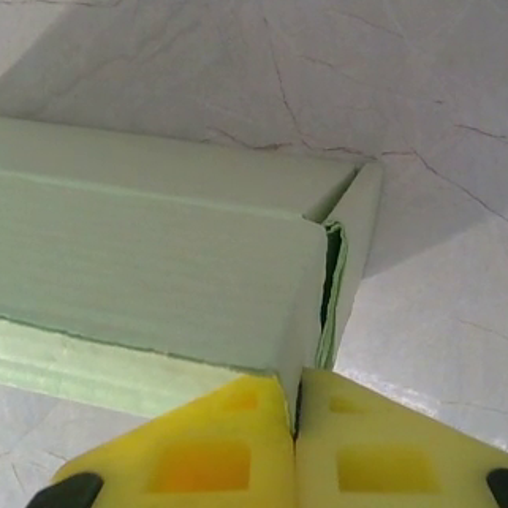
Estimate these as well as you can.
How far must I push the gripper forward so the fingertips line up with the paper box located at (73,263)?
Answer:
1.8 cm
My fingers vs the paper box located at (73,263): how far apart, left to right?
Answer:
Left: 3.6 cm
